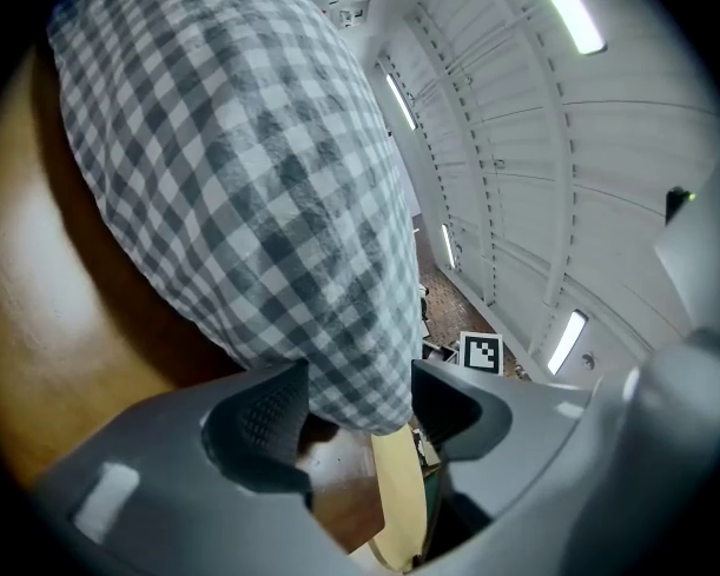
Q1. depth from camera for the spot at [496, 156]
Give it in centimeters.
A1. 173.0 cm

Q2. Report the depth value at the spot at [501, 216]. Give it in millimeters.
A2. 2309 mm

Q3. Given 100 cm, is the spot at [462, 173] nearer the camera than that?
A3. nope

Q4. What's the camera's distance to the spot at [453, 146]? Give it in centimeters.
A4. 238.9 cm

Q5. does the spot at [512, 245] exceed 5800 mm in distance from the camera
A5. nope

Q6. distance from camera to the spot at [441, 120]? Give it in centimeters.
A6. 218.3 cm

